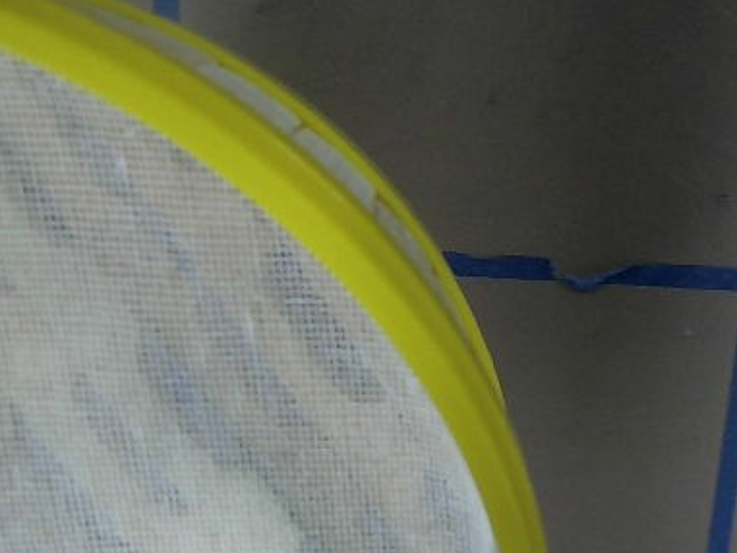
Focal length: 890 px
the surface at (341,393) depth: 15.8 cm
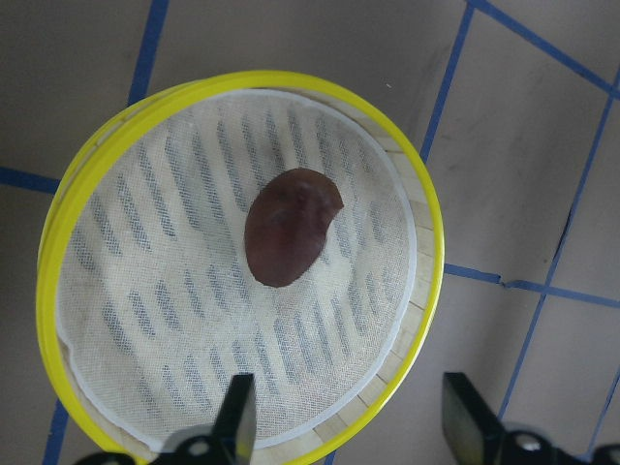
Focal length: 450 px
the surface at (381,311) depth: 31.0 cm
